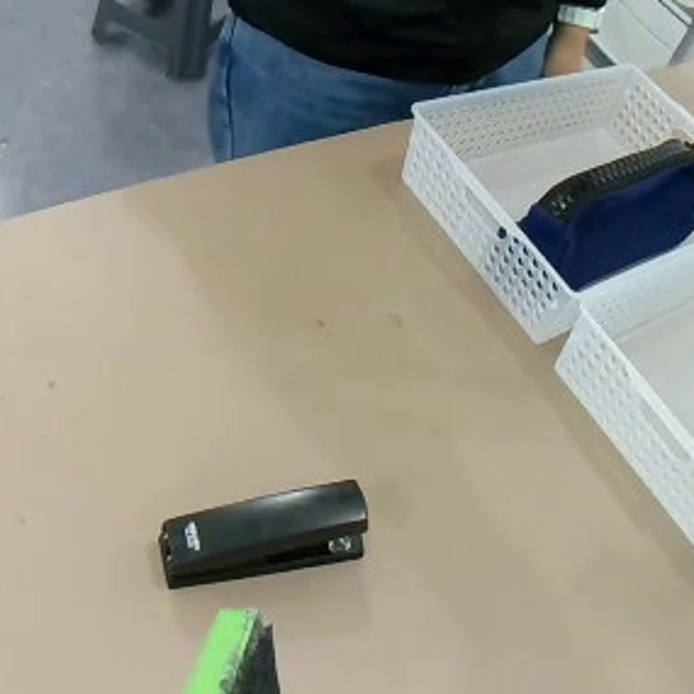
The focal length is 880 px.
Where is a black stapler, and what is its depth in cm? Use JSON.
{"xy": [303, 527], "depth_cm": 47.0}
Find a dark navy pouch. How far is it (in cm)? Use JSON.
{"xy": [634, 208], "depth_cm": 71.4}
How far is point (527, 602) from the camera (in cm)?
54.6
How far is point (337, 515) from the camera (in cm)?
47.7
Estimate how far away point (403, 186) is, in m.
0.72
